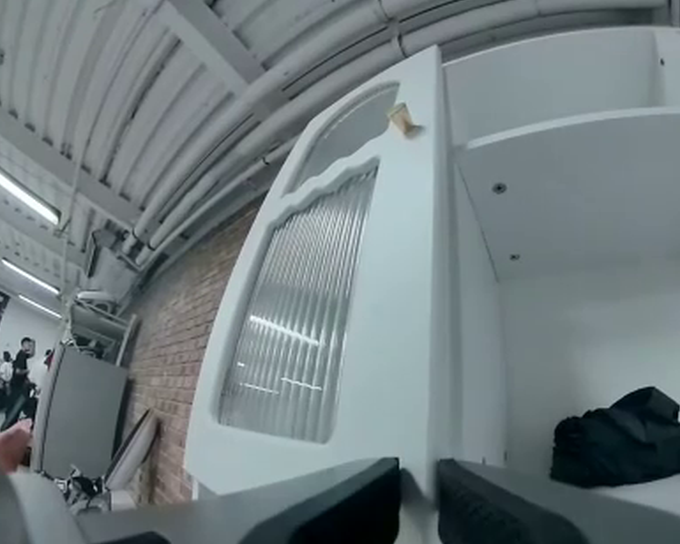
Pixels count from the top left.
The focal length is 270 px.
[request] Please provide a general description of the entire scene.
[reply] The photo shows a white cabinet with its door open, revealing a dark fabric item inside, while the dark tips of a gripper appear at the bottom. The door has ribbed translucent panels and a light brown knob. Behind it are a brick wall, a corrugated ceiling with pipes and strip lights, and people in the distance at the left.
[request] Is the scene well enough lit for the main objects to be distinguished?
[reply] Yes, the scene is lit well enough for the main objects to be distinguished clearly.
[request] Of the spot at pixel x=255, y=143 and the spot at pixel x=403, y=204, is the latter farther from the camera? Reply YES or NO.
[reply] NO
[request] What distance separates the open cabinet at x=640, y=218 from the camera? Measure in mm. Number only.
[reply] 199
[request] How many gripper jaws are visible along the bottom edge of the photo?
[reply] Two gripper jaws are visible along the bottom edge.
